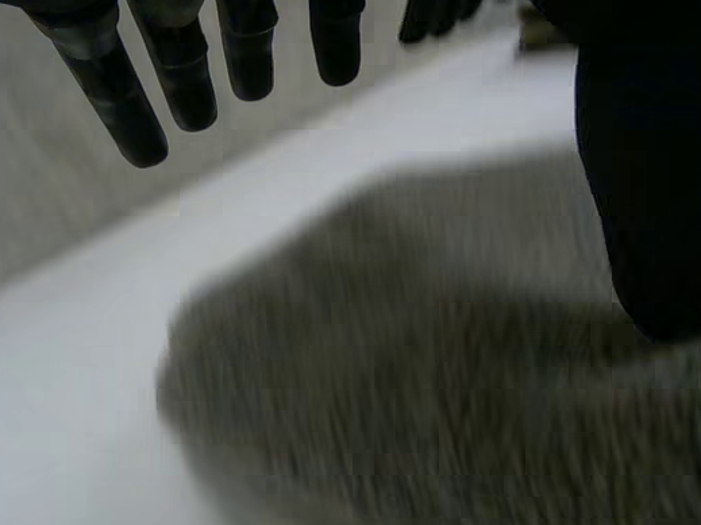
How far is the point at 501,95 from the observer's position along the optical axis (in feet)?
1.62

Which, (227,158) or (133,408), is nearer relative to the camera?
(133,408)

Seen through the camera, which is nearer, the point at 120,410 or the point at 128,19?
the point at 120,410

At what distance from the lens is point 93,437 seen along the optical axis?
24.0 cm

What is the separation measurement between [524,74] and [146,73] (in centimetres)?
41.2

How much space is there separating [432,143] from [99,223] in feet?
1.30

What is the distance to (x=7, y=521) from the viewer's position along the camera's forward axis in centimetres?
21.0

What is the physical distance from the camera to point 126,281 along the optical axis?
1.363ft

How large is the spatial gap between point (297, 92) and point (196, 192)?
0.21m

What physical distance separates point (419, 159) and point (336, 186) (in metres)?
0.07

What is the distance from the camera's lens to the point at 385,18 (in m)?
0.78

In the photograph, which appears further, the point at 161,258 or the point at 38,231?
the point at 38,231

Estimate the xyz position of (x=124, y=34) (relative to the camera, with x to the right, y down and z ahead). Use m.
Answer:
(-0.247, -0.250, 0.590)

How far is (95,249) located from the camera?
0.56 meters

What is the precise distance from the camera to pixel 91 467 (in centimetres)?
22.2

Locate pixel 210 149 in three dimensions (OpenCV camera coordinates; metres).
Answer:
(-0.175, -0.141, 0.667)

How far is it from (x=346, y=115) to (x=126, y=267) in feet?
1.17

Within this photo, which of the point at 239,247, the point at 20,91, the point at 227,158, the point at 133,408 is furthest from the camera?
the point at 227,158

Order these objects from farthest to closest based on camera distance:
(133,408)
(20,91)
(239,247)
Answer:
(20,91) → (239,247) → (133,408)

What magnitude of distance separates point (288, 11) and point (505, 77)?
0.31 m

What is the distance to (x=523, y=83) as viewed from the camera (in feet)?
1.66

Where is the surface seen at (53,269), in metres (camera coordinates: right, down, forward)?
(-0.307, 0.007, 0.547)

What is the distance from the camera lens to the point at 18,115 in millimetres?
546
